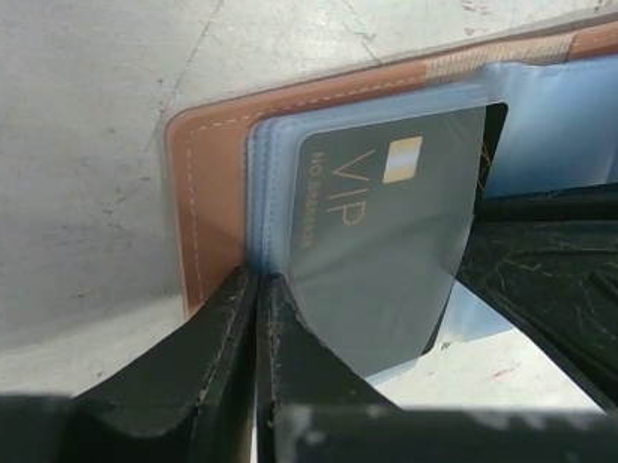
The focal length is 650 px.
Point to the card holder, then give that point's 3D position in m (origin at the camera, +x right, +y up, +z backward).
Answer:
(204,188), at (-0.022, 0.009, -0.134)

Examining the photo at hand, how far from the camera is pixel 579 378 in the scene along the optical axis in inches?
6.60

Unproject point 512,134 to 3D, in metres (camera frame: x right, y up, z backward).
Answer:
(0.051, 0.024, -0.163)

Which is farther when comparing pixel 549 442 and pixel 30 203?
pixel 30 203

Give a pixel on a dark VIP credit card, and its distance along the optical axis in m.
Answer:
(377, 218), 0.157 m

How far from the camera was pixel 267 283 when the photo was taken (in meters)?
0.132

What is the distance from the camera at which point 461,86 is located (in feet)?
0.489

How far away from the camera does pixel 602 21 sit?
17.0cm

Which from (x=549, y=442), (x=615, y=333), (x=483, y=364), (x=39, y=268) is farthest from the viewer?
(x=483, y=364)

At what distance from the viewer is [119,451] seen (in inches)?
1.58

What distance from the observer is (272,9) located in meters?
0.118

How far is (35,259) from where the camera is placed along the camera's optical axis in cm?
12.4

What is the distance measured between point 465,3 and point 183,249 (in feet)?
0.268

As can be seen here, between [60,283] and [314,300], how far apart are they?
6.2cm

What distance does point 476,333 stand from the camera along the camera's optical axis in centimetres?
23.5

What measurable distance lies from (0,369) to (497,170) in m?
0.127

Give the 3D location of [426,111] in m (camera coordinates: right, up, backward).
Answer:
(0.026, 0.027, -0.146)

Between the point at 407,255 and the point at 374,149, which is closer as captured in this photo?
the point at 374,149

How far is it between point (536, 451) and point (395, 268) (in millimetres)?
141
